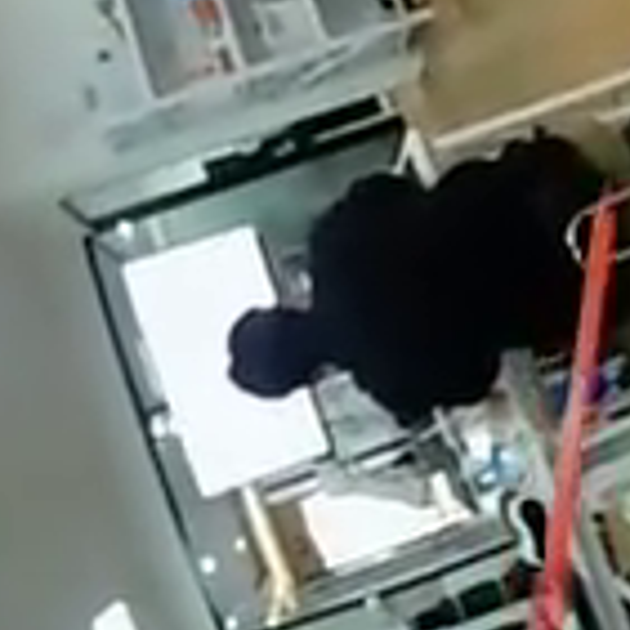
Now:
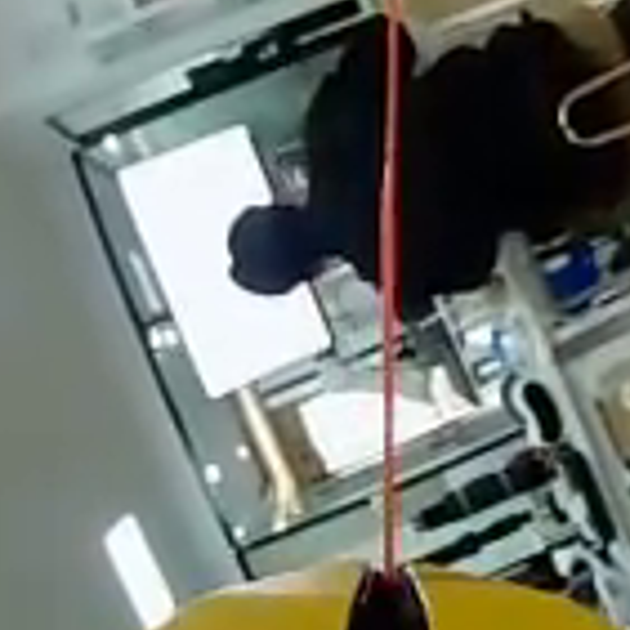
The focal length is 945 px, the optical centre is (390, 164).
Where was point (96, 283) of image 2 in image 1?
[100, 369]
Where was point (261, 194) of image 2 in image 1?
[264, 296]
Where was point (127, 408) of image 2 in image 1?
[124, 496]
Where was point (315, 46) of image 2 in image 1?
[332, 145]
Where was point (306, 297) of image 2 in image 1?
[304, 401]
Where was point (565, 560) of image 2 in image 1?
out of view
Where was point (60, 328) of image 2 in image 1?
[61, 411]
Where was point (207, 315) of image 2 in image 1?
[200, 415]
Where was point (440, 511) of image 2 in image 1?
[434, 616]
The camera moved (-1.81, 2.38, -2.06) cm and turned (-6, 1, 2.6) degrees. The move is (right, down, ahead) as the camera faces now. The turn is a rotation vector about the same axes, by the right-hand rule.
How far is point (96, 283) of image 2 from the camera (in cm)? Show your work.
Same point in image 1: (100, 369)
Lens distortion: too large to triangulate
Estimated depth ≈ 608.3 cm
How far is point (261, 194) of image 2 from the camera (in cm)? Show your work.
Same point in image 1: (264, 296)
Lens distortion: small
Corrected for the turn = (264, 296) rotated by (6, -1, -2.6) degrees = (252, 202)
Shift in x = 252 − 261 = -9 px, too small to triangulate
Estimated depth ≈ 232.4 cm
